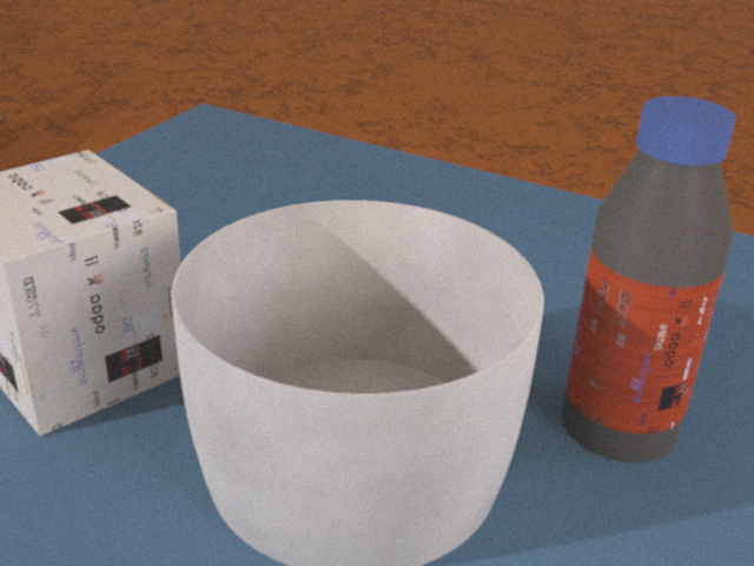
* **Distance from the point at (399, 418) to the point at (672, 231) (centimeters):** 11.7
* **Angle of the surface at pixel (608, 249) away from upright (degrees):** 0
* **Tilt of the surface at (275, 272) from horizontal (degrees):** 88
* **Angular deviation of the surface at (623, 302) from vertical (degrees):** 0
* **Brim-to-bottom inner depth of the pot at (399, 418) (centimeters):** 7.3
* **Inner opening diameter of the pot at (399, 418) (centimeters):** 12.2
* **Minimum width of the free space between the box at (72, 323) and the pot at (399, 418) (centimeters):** 2.8
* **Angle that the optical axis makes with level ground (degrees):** 31
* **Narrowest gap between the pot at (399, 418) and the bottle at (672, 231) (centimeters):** 2.7
